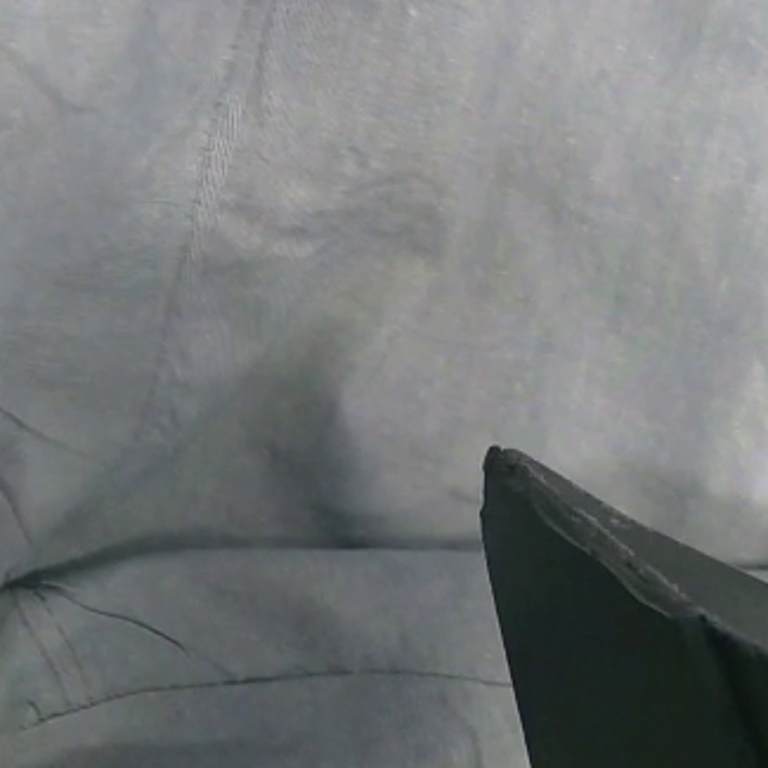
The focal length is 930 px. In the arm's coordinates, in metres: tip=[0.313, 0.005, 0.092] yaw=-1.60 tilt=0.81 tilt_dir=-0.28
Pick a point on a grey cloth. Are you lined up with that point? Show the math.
Grey cloth: at (246, 147)
Going straight down, the gripper lands at: (160, 389)
Gap right in the picture ≈ 0.020 m
Gap up in the picture ≈ 0.059 m
Picture right, in the arm's axes = (cos(yaw), sin(yaw)) = (cos(-1.60), sin(-1.60)) = (-0.029, -1.000)
Picture up, in the arm's axes = (-sin(yaw), cos(yaw)) = (1.000, -0.029)
Move = gap right × picture right + gap up × picture up = 0.020 × (-0.029, -1.000) + 0.059 × (1.000, -0.029) = (0.058, -0.022) m
Target = tip + move = (0.313, 0.005) + (0.058, -0.022) = (0.371, -0.017) m
Length of the move = √(0.058² + (-0.022)²) = 0.062 m
Lined up (within 0.02 m)? 0.062 ≥ 0.02, so no
